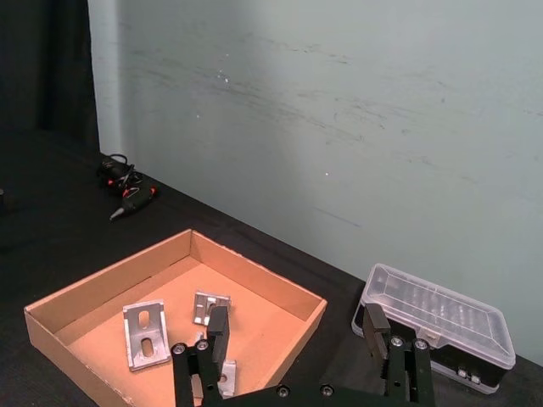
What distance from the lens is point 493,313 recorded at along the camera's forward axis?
0.385 m

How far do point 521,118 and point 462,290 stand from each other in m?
0.341

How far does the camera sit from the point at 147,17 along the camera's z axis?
0.917 meters

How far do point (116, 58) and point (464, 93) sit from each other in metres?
0.964

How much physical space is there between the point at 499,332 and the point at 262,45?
0.691 metres

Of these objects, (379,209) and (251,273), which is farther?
(379,209)

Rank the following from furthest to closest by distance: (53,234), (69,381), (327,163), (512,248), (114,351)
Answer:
(327,163), (512,248), (53,234), (114,351), (69,381)

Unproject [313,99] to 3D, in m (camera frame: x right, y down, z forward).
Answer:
(0.092, -0.227, 0.724)

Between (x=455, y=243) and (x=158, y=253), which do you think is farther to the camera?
(x=455, y=243)

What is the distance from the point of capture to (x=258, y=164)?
85.0 cm

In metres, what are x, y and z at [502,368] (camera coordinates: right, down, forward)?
(0.230, 0.163, 0.329)

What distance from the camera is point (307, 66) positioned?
27.99 inches

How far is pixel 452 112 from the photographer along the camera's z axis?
1.936 ft

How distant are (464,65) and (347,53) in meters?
0.212

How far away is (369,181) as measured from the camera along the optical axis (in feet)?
2.322

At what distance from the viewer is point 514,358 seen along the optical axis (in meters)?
0.331

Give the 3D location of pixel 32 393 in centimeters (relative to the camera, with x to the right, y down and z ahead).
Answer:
(-18.5, 14.7, 25.8)

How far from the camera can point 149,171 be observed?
109.7 centimetres

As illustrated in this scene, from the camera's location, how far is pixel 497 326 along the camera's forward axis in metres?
0.366

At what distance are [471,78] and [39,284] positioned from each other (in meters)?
0.693

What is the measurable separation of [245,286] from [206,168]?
59.6 centimetres

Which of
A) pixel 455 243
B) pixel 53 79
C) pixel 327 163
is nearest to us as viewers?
pixel 455 243

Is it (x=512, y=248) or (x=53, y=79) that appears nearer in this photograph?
(x=512, y=248)
